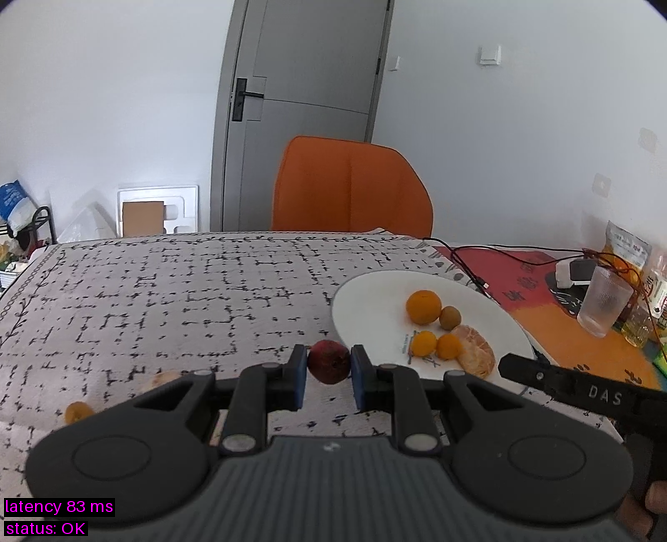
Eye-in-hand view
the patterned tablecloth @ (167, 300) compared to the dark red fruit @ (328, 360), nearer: The dark red fruit
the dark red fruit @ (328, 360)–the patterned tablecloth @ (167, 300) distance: 23.8 cm
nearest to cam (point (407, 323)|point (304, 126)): Point (407, 323)
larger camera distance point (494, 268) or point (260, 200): Point (260, 200)
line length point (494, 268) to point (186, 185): 150.0 cm
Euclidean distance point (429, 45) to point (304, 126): 79.2 cm
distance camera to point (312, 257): 43.5 cm
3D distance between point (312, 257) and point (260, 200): 132.9 cm
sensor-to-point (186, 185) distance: 146.6 cm
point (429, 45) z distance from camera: 109.9 cm
